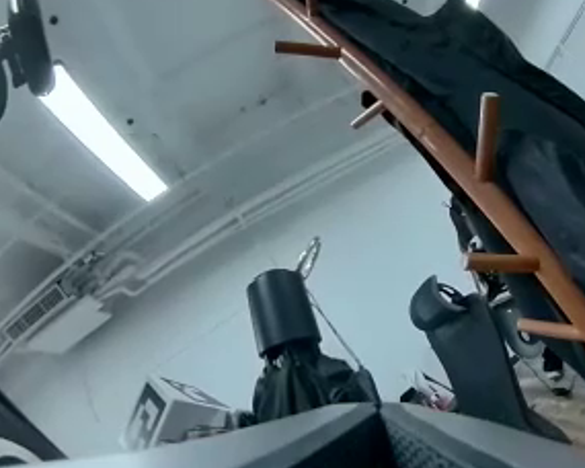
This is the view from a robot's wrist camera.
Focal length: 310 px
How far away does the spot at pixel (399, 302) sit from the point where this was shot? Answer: 301.3 cm
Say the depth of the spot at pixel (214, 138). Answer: 357.0 cm
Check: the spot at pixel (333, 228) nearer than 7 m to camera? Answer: yep
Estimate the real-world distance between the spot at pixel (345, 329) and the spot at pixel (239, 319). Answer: 111.2 cm
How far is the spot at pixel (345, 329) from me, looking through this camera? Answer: 301.3 cm
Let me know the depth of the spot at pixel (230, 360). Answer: 310.2 cm
